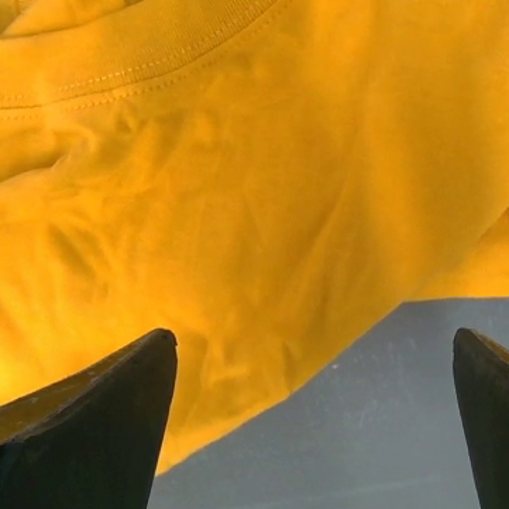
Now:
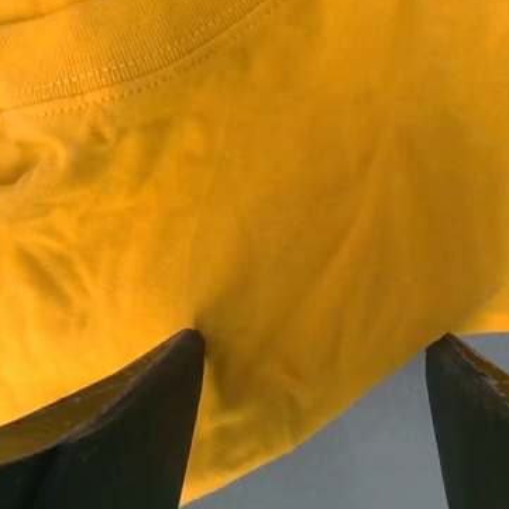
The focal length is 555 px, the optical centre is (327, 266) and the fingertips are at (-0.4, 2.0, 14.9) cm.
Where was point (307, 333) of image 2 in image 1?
[300, 294]
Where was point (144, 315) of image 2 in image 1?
[158, 283]
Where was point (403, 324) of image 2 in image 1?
[381, 284]
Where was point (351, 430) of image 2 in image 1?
[342, 398]
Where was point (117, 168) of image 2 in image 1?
[137, 155]
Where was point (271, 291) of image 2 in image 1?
[268, 259]
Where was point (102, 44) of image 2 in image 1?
[127, 48]
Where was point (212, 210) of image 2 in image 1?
[218, 191]
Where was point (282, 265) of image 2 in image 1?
[278, 237]
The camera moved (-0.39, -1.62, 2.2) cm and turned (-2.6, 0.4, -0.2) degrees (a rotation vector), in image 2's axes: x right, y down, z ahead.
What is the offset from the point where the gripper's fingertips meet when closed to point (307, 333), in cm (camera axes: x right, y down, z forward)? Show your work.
Match in image 1: (300, 294)
Lens distortion: small
Corrected for the turn = (300, 294) rotated by (2.6, -0.4, 0.2) degrees = (296, 269)
Parallax in y = 269 - 333 = -64 px
Pixels from centre = 269 - 266 = 3 px
Depth = (focal length · move down - pixels from centre · move ahead) / parallax = (555 · (-1.62) - 3 · 2.2) / (-64) = (-899.1 - 6.6) / (-64) = -905.7 / (-64) = 14.2 cm
Right of the camera = (x - centre x) · depth / focal length = (307 - 327) · 14.2 / 555 = -0.5 cm
Down from the camera = (y - centre y) · depth / focal length = (333 - 266) · 14.2 / 555 = 1.7 cm
Offset = (right, down, depth) - fingertips = (-0.5, 1.7, 14.2) - (-0.4, 2.0, 14.9) = (-0.1, -0.3, -0.7) cm
Would the fingertips close on that exact spot? yes
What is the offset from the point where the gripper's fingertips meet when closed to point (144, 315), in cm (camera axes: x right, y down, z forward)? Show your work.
Match in image 1: (158, 283)
Lens distortion: small
Corrected for the turn = (158, 283) rotated by (2.6, -0.4, 0.2) degrees = (154, 257)
Parallax in y = 257 - 315 = -58 px
Pixels from centre = 257 - 266 = -9 px
Depth = (focal length · move down - pixels from centre · move ahead) / parallax = (555 · (-1.62) - (-9) · 2.2) / (-58) = (-899.1 - (-19.8)) / (-58) = -879.3 / (-58) = 15.2 cm
Right of the camera = (x - centre x) · depth / focal length = (144 - 327) · 15.2 / 555 = -5.0 cm
Down from the camera = (y - centre y) · depth / focal length = (315 - 266) · 15.2 / 555 = 1.3 cm
Offset = (right, down, depth) - fingertips = (-5.0, 1.3, 15.2) - (-0.4, 2.0, 14.9) = (-4.6, -0.7, 0.3) cm
Would the fingertips close on that exact spot? maybe
